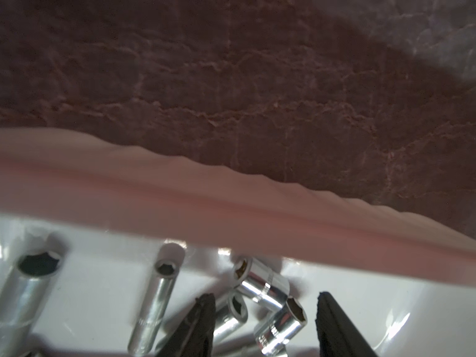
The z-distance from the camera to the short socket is 11 cm.
